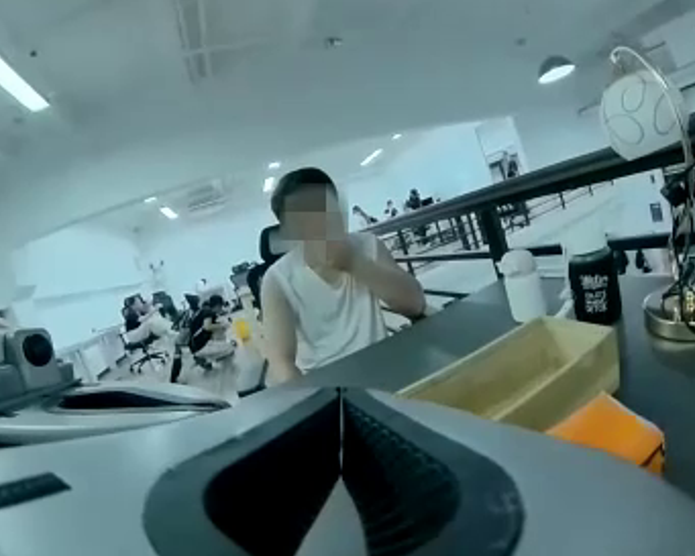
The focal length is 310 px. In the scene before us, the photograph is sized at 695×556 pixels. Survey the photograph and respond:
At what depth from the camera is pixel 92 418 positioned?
0.285 feet

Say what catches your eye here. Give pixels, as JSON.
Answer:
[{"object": "orange pack", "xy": [606, 430]}]

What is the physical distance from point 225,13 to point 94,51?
4.257ft

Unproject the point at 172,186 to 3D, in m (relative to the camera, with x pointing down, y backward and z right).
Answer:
(-0.989, -3.050, -1.952)

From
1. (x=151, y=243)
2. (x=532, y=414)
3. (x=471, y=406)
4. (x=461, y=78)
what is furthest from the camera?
(x=151, y=243)

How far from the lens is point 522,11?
2.825 meters

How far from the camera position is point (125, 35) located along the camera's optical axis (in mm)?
1903

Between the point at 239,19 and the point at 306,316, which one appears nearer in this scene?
the point at 306,316

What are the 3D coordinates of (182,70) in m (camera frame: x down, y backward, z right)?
(-2.225, -2.667, -1.809)

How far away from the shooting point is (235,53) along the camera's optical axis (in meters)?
2.748

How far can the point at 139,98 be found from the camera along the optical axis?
107.63 inches

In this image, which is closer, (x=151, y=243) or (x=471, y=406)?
(x=471, y=406)

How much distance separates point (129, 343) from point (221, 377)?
2052 mm

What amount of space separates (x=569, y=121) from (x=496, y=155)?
5.351 ft

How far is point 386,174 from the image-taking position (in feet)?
16.333

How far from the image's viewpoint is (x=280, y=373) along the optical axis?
797mm

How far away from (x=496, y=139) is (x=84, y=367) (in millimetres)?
7387

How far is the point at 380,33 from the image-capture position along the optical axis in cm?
316.2
